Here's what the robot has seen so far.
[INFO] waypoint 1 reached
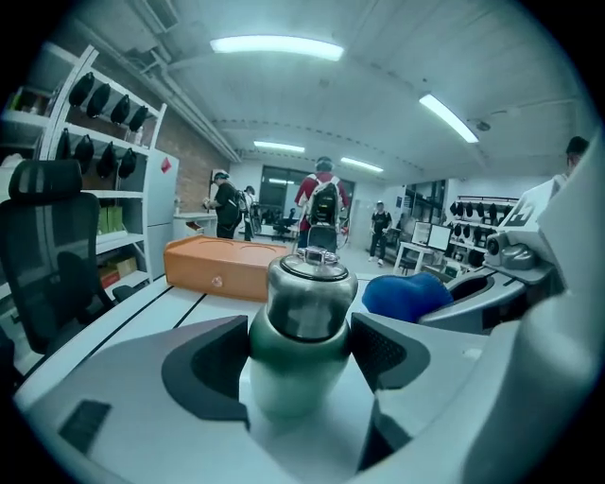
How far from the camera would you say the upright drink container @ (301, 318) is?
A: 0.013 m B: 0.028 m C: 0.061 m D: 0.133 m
C
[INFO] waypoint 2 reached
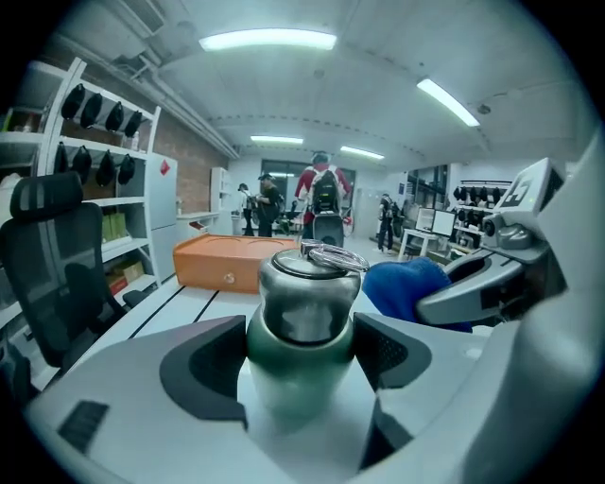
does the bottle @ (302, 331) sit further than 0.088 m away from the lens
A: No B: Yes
A
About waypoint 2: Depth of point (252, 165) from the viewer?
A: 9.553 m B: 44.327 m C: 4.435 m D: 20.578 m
C
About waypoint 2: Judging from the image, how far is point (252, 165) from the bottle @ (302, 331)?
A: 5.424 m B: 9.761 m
A
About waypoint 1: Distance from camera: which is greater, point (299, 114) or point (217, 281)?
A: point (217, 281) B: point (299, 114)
B
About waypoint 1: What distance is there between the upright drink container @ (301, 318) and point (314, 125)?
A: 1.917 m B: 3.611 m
B
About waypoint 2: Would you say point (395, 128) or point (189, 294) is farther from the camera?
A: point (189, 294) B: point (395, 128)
B
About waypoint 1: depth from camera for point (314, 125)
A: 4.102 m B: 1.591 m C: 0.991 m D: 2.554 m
D
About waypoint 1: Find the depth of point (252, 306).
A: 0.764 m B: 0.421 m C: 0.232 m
C
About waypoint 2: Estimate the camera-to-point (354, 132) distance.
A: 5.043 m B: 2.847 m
B
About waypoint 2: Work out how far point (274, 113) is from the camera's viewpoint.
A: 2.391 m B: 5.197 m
A
